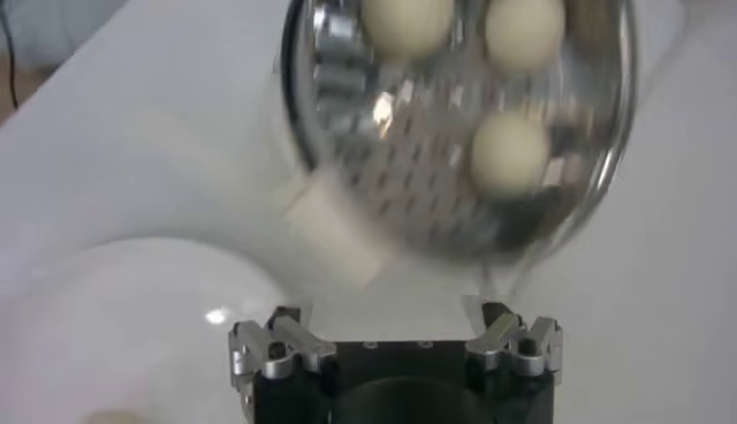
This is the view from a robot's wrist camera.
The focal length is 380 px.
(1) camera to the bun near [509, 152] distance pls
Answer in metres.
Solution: about 0.32 metres
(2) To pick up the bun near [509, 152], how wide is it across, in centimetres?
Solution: about 7 centimetres
